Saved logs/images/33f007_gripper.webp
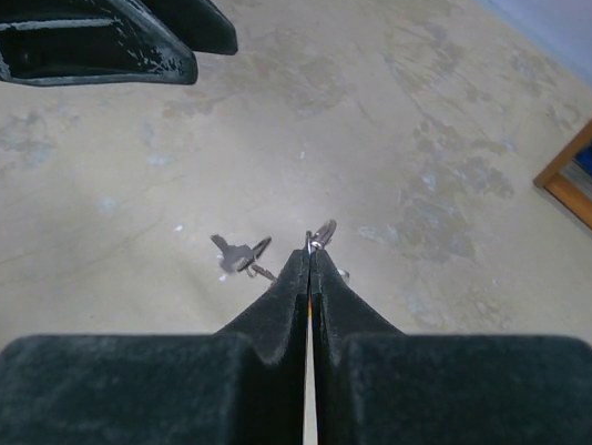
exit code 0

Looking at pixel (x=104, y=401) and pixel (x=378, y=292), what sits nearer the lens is pixel (x=104, y=401).
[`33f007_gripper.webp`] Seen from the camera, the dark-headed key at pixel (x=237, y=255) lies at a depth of 0.438 m.
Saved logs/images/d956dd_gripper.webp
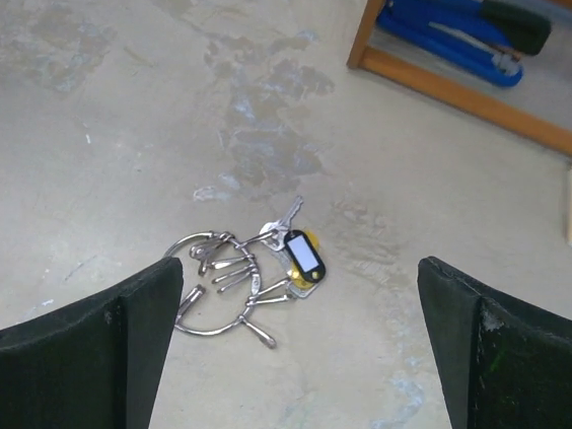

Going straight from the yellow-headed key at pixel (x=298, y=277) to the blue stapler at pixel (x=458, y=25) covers 0.273 m.
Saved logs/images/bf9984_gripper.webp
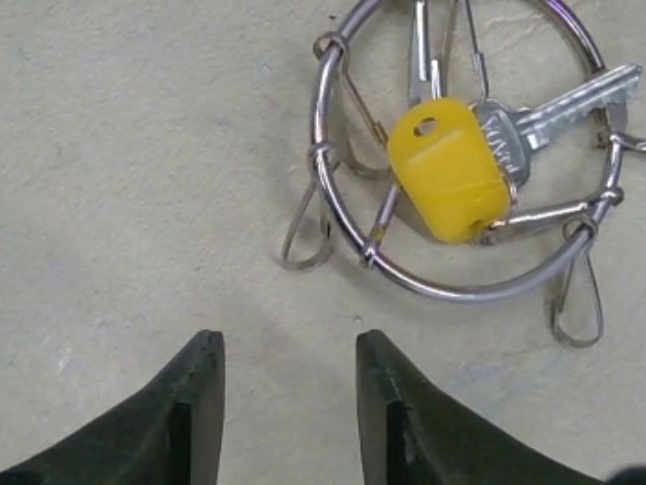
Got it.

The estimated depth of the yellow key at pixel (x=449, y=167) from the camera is 0.173 m.
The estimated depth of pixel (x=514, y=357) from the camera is 0.205 m.
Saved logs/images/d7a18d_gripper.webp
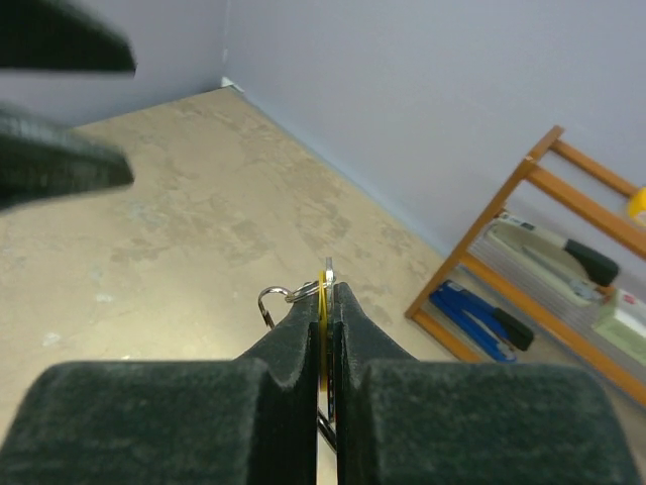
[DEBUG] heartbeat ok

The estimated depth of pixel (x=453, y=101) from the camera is 0.603 m.
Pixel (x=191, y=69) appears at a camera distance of 0.823 m.
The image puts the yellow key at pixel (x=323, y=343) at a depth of 0.102 m.
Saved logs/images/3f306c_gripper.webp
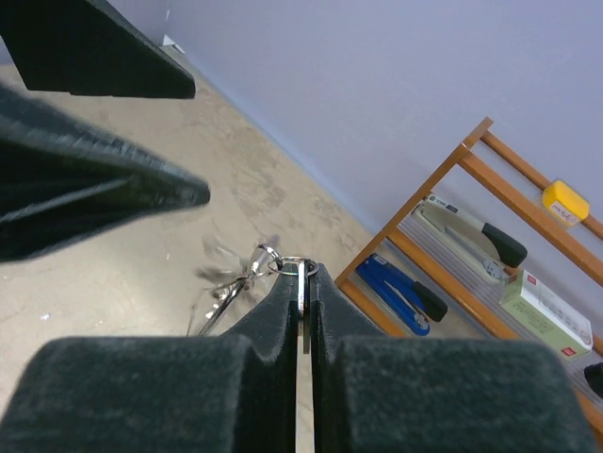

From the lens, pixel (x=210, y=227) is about 0.559 m away.
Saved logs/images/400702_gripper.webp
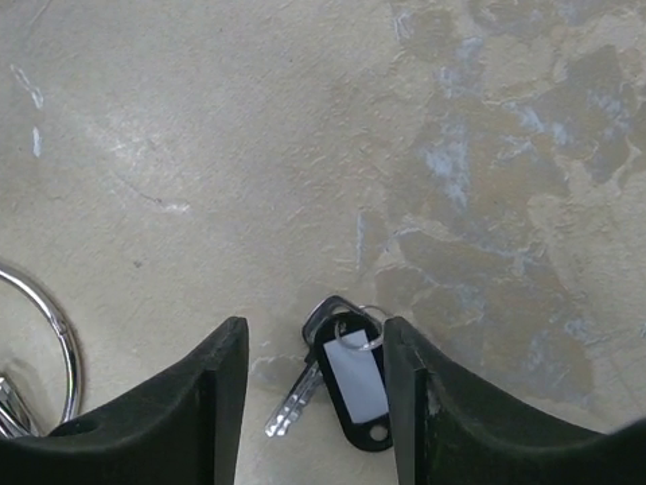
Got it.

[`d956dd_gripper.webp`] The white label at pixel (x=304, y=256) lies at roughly 0.336 m from the camera.
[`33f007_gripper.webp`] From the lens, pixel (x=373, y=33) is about 0.541 m away.
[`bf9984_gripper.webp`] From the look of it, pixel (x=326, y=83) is 0.183 m from the camera.
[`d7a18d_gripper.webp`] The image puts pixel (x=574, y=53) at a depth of 0.481 m.
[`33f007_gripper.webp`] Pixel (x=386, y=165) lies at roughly 0.468 m from the camera.
